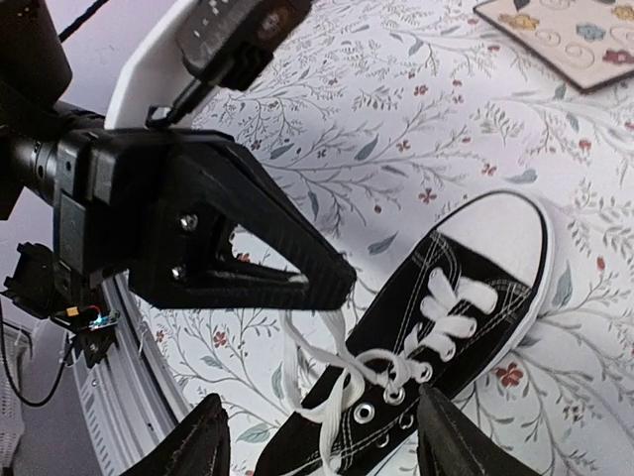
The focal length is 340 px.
To line the gripper up with the square floral plate @ (575, 40), it needs to move 0.266 m right.
Pointing the TCP at the square floral plate @ (575, 40) means moving it in the image up.
Looking down the gripper's axis, the fingertips are behind the square floral plate @ (575, 40) by 0.238 m.
